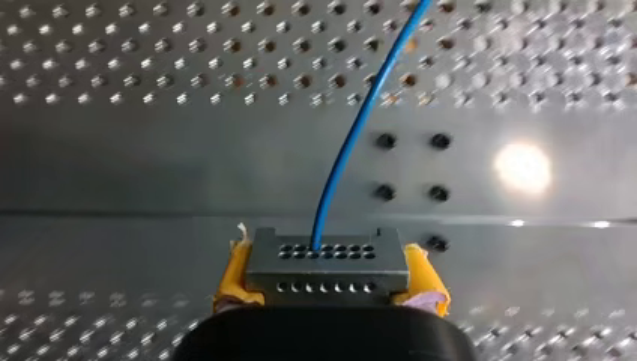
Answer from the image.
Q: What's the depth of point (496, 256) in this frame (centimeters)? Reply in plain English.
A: Point (496, 256) appears at a camera distance of 26.4 centimeters.
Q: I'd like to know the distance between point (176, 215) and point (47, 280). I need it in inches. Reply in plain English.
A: The straight-line distance between point (176, 215) and point (47, 280) is 3.7 inches.
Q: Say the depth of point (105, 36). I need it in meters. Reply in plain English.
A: Point (105, 36) has a depth from the camera of 0.264 meters.
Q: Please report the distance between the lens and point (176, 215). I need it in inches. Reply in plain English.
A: The camera sees point (176, 215) at a depth of 10.8 inches.
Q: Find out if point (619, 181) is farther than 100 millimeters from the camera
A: Yes
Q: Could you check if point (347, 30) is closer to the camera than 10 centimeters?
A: No
